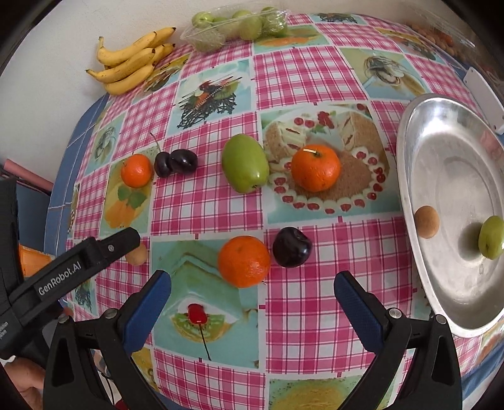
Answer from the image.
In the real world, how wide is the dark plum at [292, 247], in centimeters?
About 2.7 cm.
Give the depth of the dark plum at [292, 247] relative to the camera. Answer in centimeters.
About 12.4 cm.
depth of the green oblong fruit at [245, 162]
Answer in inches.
About 5.4 in.
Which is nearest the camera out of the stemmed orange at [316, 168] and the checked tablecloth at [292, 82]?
The stemmed orange.
